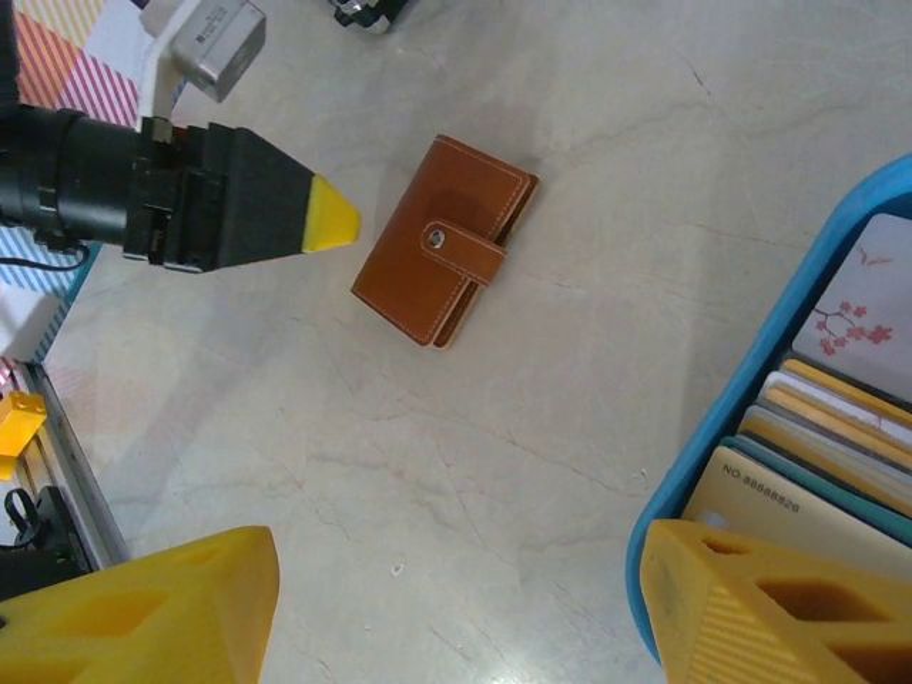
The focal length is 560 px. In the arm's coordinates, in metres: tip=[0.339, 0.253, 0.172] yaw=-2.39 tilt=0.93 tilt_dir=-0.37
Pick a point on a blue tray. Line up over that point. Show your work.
Blue tray: at (736, 411)
Where the gripper would land: (658, 549)
Offset right in the image ≈ 0.038 m
Offset up in the image ≈ 0.045 m
Image right, in the arm's axes = (cos(yaw), sin(yaw)) = (cos(-2.39), sin(-2.39)) = (-0.731, -0.683)
Image up, in the arm's axes = (-sin(yaw), cos(yaw)) = (0.683, -0.731)
Move = offset right · image right + offset up · image up = 0.038 · (-0.731, -0.683) + 0.045 · (0.683, -0.731) = (0.003, -0.059) m
Target = tip + move = (0.339, 0.253) + (0.003, -0.059) = (0.342, 0.194) m
Length of the move = √(0.003² + (-0.059)²) = 0.059 m
Lined up before the move (within 0.02 m)? 0.059 ≥ 0.02, so no
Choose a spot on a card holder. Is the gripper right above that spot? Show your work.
Card holder: at (445, 240)
Where the gripper would land: (658, 549)
Offset right in the image ≈ -0.084 m
Offset up in the image ≈ 0.154 m
Image right, in the arm's axes = (cos(yaw), sin(yaw)) = (cos(-2.39), sin(-2.39)) = (-0.731, -0.683)
Image up, in the arm's axes = (-sin(yaw), cos(yaw)) = (0.683, -0.731)
Move = offset right · image right + offset up · image up = -0.084 · (-0.731, -0.683) + 0.154 · (0.683, -0.731) = (0.167, -0.055) m
Target = tip + move = (0.339, 0.253) + (0.167, -0.055) = (0.506, 0.198) m
Length of the move = √(0.167² + (-0.055)²) = 0.176 m
Lined up (within 0.02 m)? 0.176 ≥ 0.02, so no
